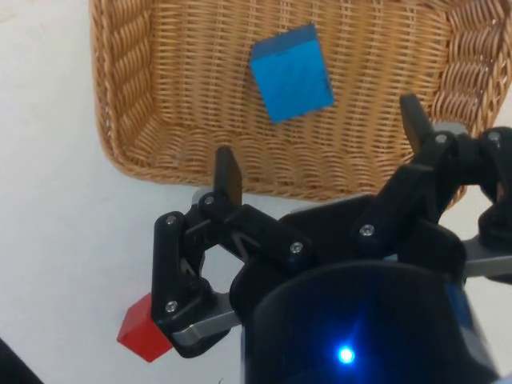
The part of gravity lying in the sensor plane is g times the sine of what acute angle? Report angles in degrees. 32°
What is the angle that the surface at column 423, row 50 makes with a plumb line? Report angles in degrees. 84°
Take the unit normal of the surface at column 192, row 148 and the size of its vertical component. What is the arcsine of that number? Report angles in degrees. 18°
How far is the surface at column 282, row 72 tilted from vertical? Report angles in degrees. 85°
